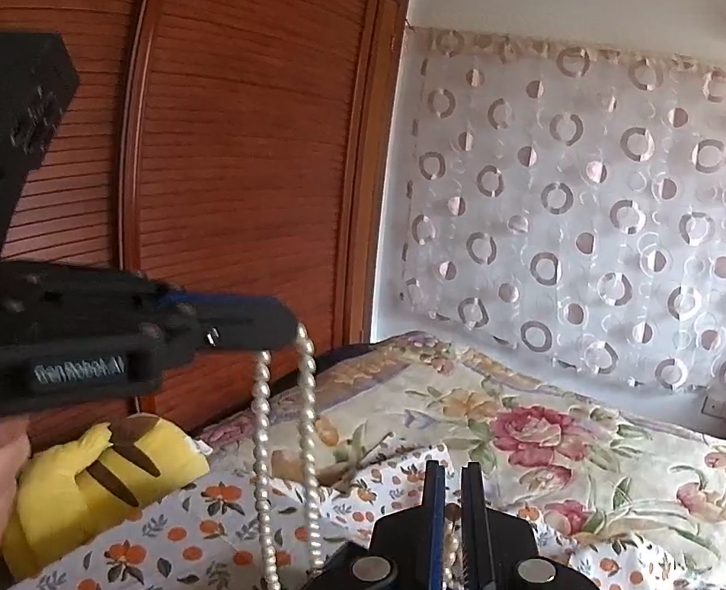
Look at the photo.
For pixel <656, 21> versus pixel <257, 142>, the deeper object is pixel <656, 21>.
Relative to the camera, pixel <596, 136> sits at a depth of 1.76 m.
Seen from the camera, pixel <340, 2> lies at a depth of 1.14 m.
